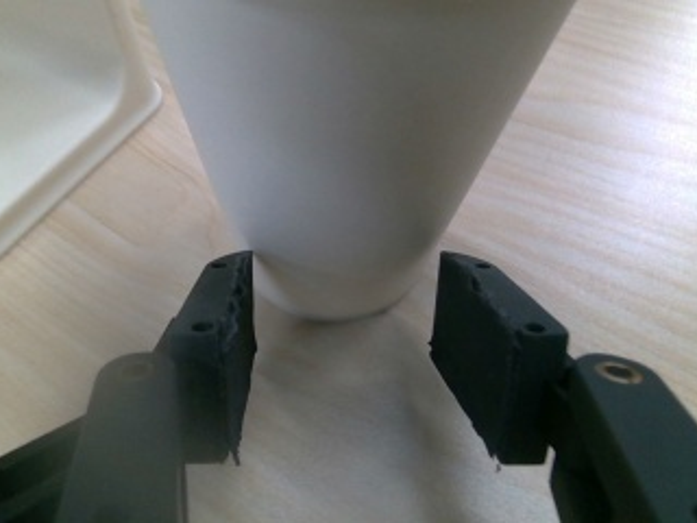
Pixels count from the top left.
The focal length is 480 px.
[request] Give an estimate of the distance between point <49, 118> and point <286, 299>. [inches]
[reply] 4.1
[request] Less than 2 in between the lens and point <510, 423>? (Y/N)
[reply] N
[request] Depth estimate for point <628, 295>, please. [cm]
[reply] 13.1
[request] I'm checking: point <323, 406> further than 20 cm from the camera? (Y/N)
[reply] N
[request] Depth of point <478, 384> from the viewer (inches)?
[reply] 3.2
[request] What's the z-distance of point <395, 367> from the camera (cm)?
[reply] 11.8
